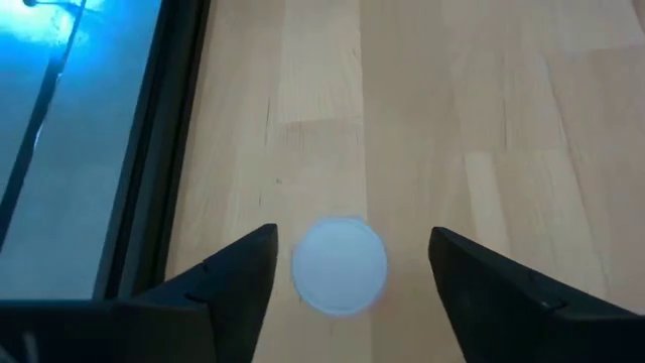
Question: Estimate the left/right move needed to align the gripper with the pink medicine bottle at (339,266). Use millimetres.
Answer: left 6 millimetres

